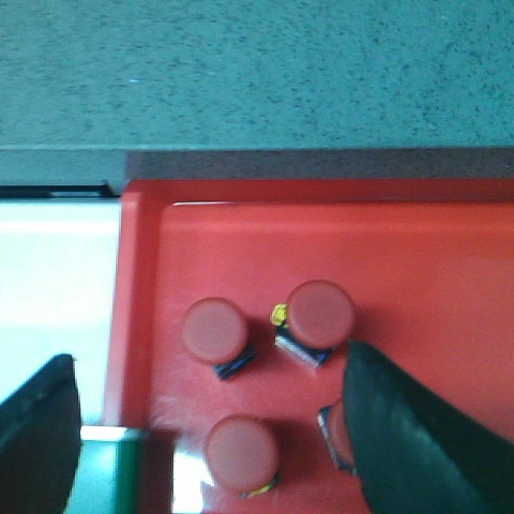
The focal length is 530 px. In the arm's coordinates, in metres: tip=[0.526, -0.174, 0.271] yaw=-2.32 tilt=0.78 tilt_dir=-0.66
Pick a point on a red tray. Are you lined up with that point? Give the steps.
Red tray: pixel (442, 261)
Going straight down, the gripper lands at: (246, 437)
Gap right in the image ~ 0.133 m
Gap up in the image ~ 0.111 m
Image right, in the arm's axes = (cos(yaw), sin(yaw)) = (cos(-2.32), sin(-2.32)) = (-0.681, -0.732)
Image up, in the arm's axes = (-sin(yaw), cos(yaw)) = (0.732, -0.681)
Move = gap right * image right + gap up * image up = 0.133 * (-0.681, -0.732) + 0.111 * (0.732, -0.681) = (-0.009, -0.173) m
Target = tip + move = (0.526, -0.174) + (-0.009, -0.173) = (0.517, -0.347) m
Distance to move = sqrt((-0.009)**2 + (-0.173)**2) = 0.173 m
Lined up (within 0.02 m)? 0.173 >= 0.02, so no
